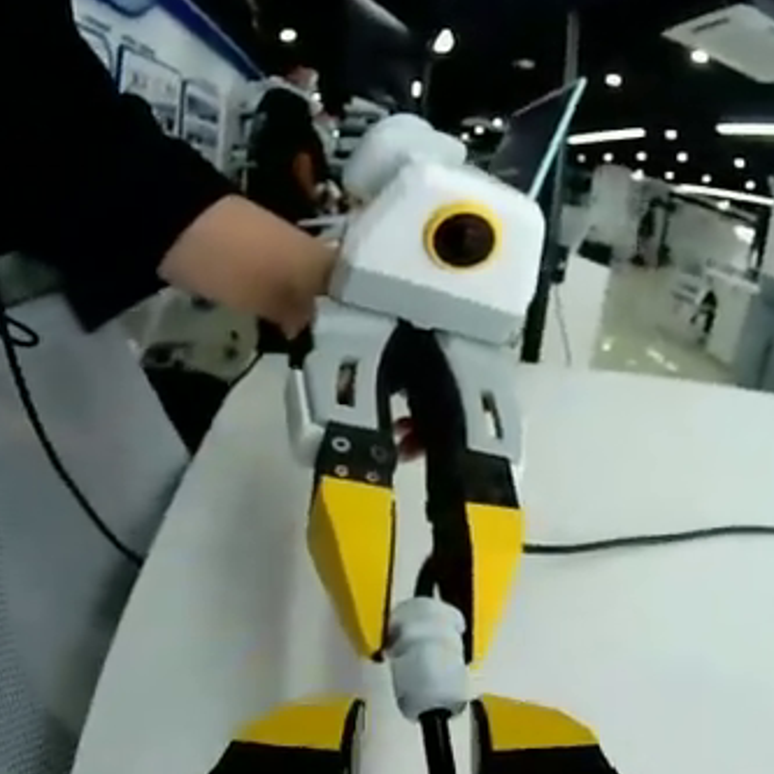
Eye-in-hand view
gland position in the image - (424, 647)
